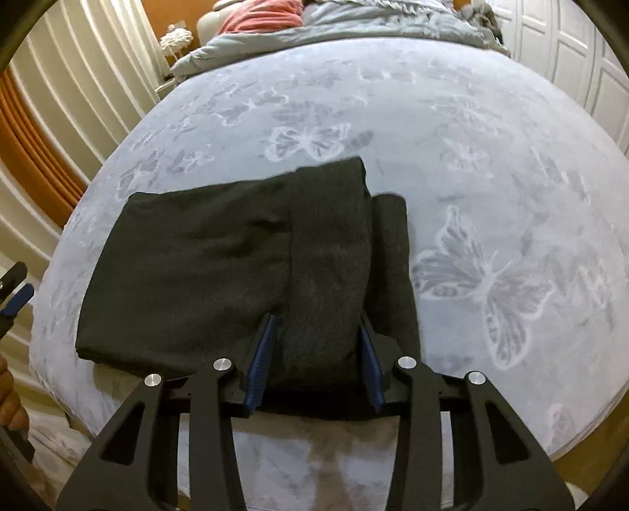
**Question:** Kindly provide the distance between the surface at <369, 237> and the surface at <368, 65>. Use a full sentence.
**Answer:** The estimated distance from the surface at <368, 65> to the surface at <369, 237> is 55.0 centimeters.

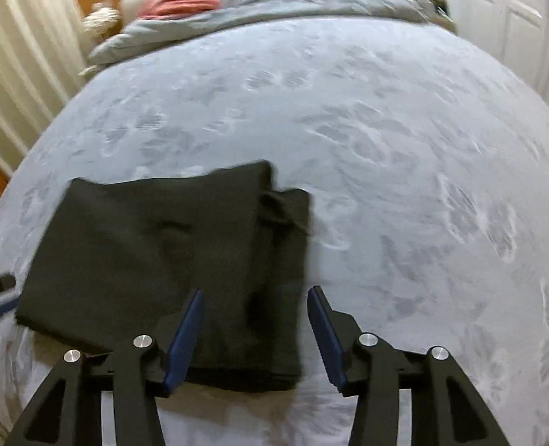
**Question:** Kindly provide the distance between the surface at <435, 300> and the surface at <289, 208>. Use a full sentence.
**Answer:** The estimated distance from the surface at <289, 208> to the surface at <435, 300> is 14.5 centimeters.

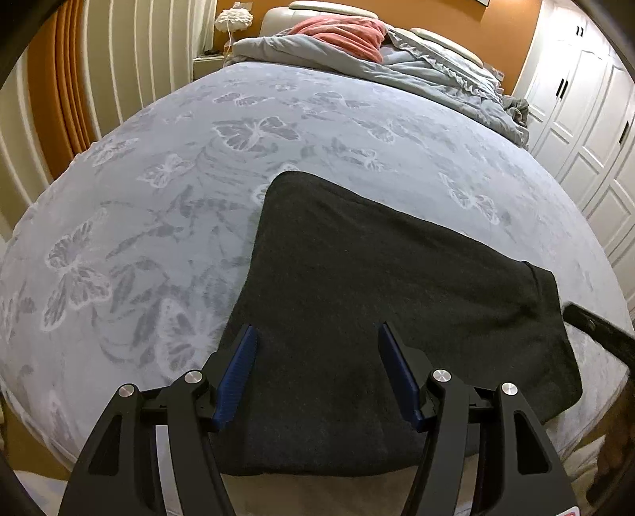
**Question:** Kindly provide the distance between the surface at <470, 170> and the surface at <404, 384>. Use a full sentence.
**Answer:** The estimated distance from the surface at <404, 384> to the surface at <470, 170> is 47.9 centimeters.

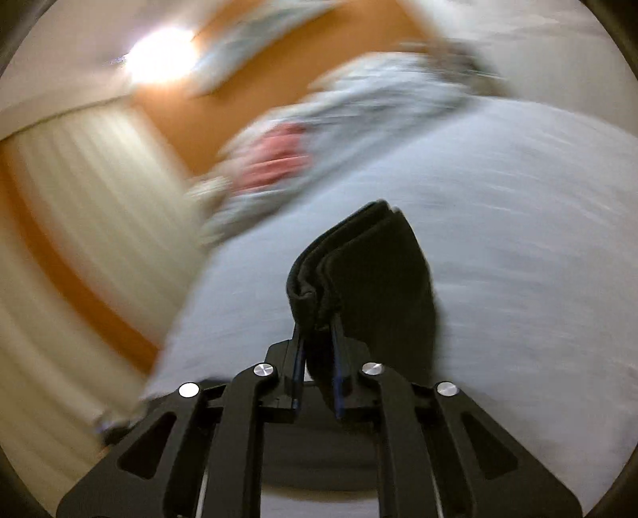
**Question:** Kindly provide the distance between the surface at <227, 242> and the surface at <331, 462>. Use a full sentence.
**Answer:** The estimated distance from the surface at <331, 462> to the surface at <227, 242> is 142.1 centimeters.

